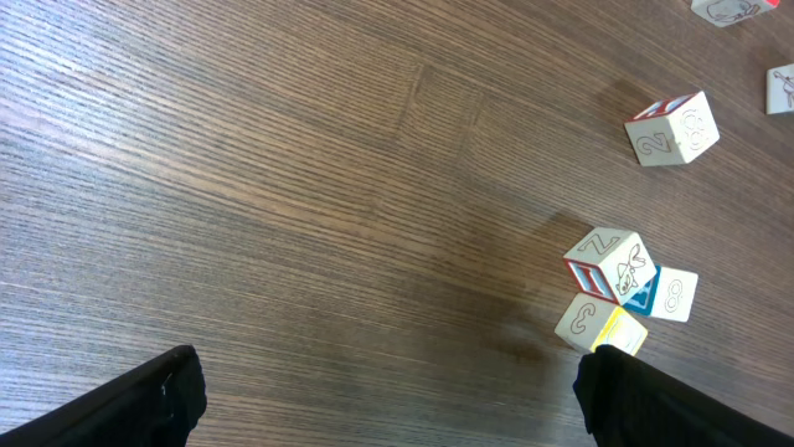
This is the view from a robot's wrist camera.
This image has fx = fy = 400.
Query: To centre the block at (x=671, y=130) in a zoomed-in view, which direction should the view window pan, right or left?
[A] right
[B] left
Result: [A] right
Query: Should someone behind the camera, looking the same way, grab the block at (x=671, y=130) with their left or right hand if they want to reach across their body?
[A] right
[B] left
Result: [B] left
Query: In a Cartesian frame with y pointing up over the image, would subtracting the y of the block at (x=671, y=130) from the y of the cube at (x=608, y=261) give a negative or positive number?
[A] negative
[B] positive
Result: [A] negative
